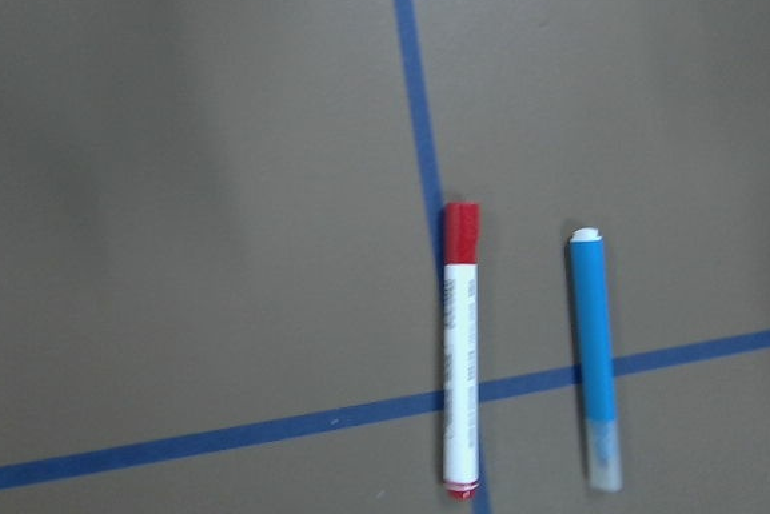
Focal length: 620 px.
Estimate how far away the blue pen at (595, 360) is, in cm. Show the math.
Physical size ≈ 13.5 cm
Opposite edges: (585, 228), (605, 490)
Size in pixels = √((605 − 585)² + (490 − 228)²) = 263 px
Depth = focal length × physical size ÷ size in pixels = 620 × 13.5 ÷ 263 = 31.8 cm
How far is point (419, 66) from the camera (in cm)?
31.6
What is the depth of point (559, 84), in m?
0.33
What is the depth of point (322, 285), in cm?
30.1
